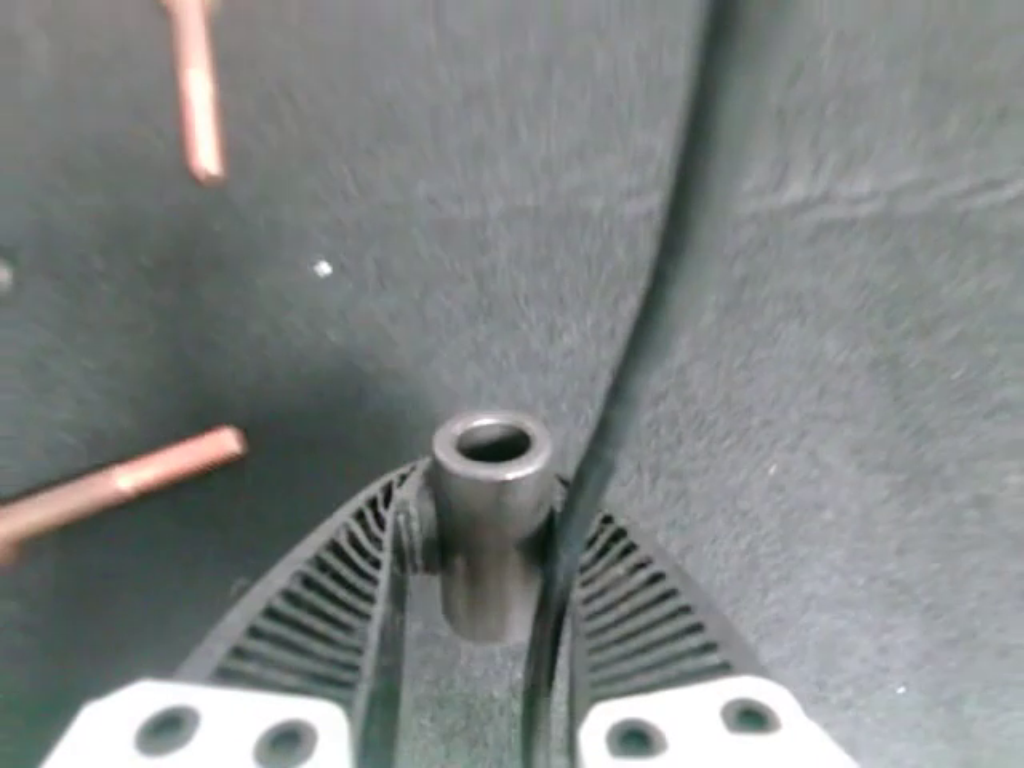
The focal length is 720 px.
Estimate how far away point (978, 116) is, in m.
0.21
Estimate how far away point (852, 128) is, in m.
0.21
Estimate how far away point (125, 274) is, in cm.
21.5
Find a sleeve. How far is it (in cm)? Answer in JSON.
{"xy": [482, 584], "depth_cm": 11.6}
